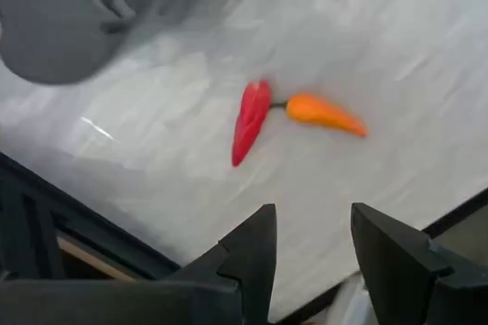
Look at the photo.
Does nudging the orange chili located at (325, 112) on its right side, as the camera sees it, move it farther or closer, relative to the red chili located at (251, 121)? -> Closer.
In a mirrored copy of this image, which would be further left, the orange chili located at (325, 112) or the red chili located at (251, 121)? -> The orange chili.
